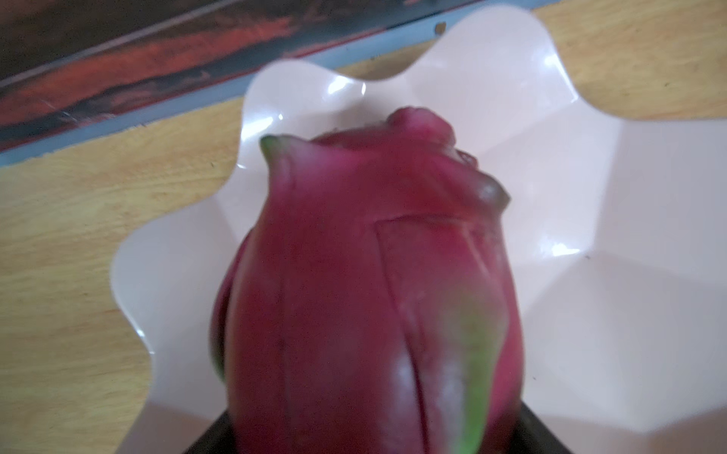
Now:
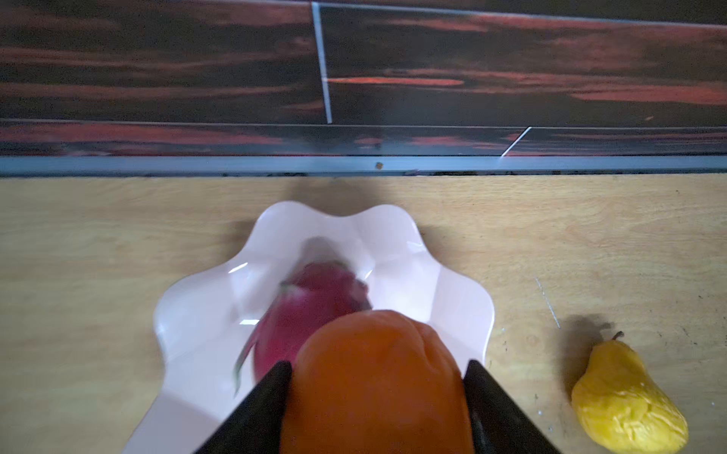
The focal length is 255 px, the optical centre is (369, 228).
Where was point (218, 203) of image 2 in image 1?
[224, 135]
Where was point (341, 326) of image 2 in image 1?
moved
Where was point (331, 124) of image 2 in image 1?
out of view
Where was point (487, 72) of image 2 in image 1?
out of view
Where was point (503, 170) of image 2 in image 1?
out of view
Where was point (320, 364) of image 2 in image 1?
moved
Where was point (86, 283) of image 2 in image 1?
[101, 260]
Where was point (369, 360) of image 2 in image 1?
moved
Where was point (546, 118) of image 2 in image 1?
out of view
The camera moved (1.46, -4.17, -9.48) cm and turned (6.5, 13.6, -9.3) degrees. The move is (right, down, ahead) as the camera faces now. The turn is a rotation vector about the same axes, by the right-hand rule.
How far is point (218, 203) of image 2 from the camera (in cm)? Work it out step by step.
Same point in image 1: (224, 135)
Lens distortion: small
With the camera's turn undone = (224, 135) rotated by (-6.5, -13.6, 9.3) degrees = (157, 123)
Parallax in y = 123 − 203 = -80 px
Pixels from centre = 123 − 228 = -105 px
Depth = (focal length × move down − pixels from centre × move ahead) ÷ parallax = (255 × (-4.17) − (-105) × (-9.48)) ÷ (-80) = (-1063.35 − 995.4) ÷ (-80) = -2058.75 ÷ (-80) = 25.7 cm
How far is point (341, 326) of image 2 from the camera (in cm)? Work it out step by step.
Same point in image 1: it moved, so can't triangulate
Depth ≈ 8.9 cm
